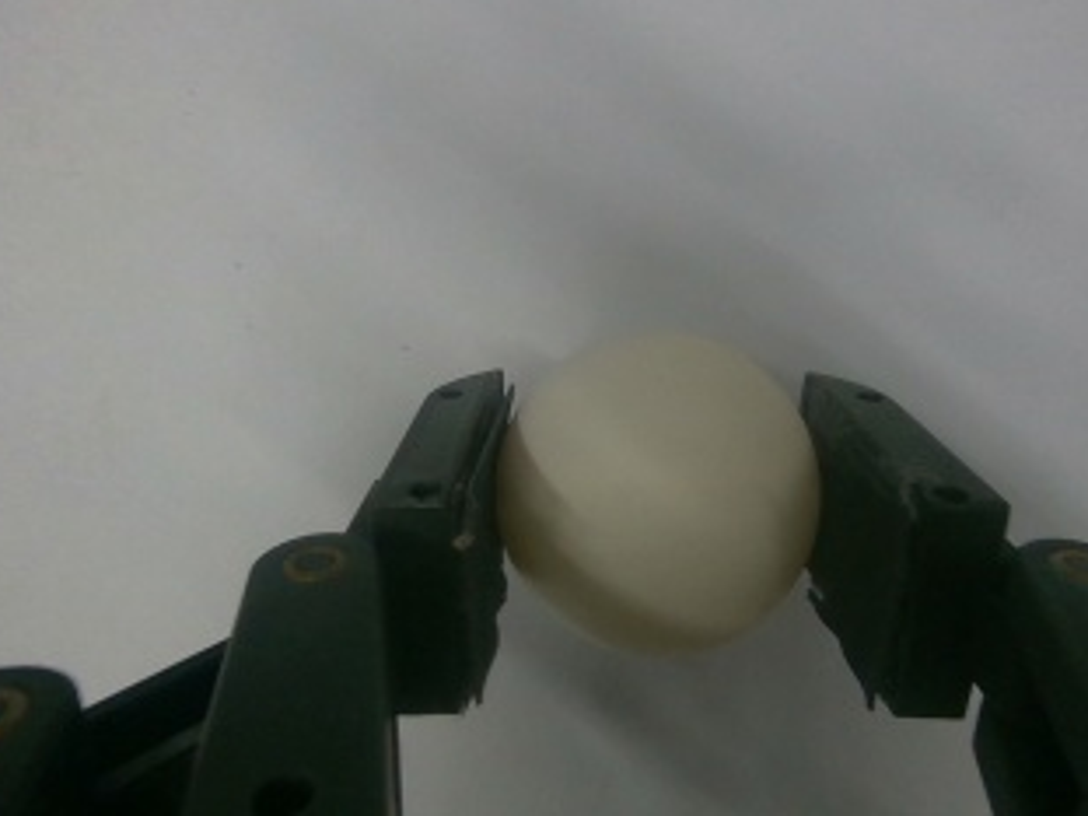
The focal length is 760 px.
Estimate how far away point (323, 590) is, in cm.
6.7
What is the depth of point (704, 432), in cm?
8.6
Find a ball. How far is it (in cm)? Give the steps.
Pixel: (655, 495)
Edges: (548, 379), (773, 604)
Size in the image = √((773 − 548)² + (604 − 379)²) = 318 px
Real size ≈ 3.6 cm
Depth = focal length × real size / size in the image = 760 × 3.6 / 318 = 8.6 cm
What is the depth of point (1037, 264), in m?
0.135
